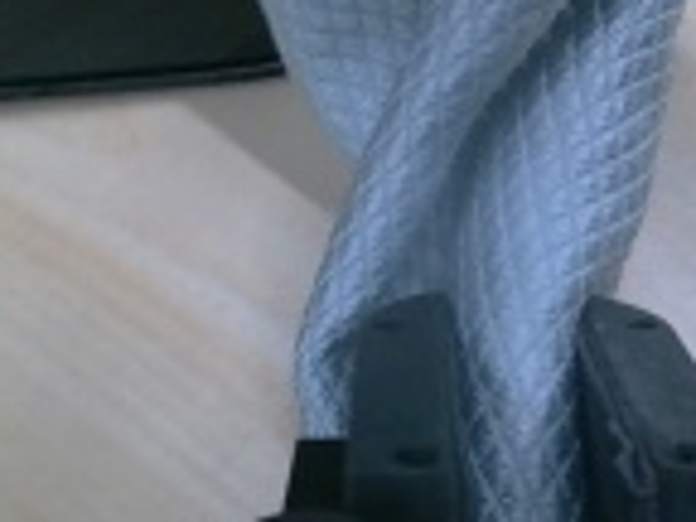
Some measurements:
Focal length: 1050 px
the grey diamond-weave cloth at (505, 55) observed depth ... 3.8 in
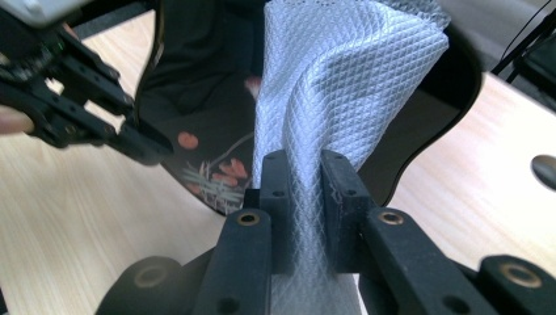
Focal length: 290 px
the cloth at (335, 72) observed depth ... 3.8 in
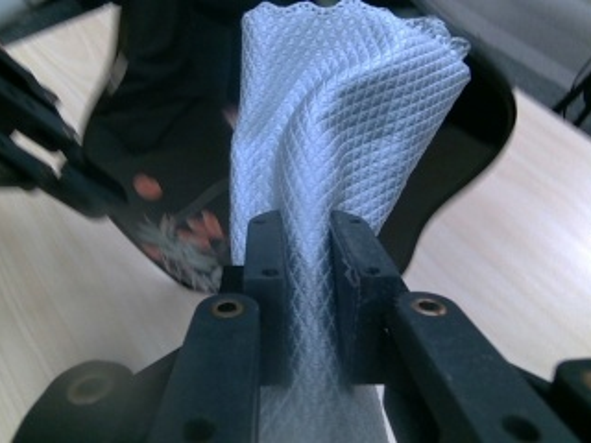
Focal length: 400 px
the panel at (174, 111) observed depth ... 7.1 in
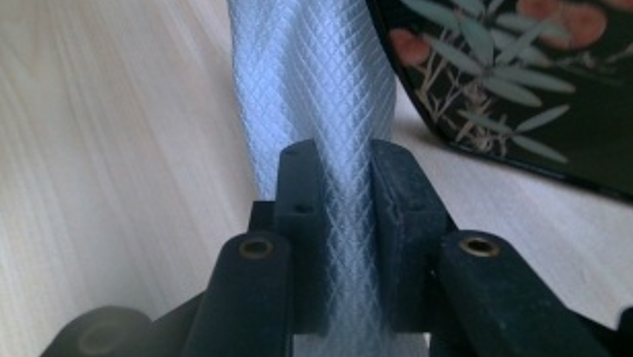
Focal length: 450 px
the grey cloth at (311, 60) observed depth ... 3.8 in
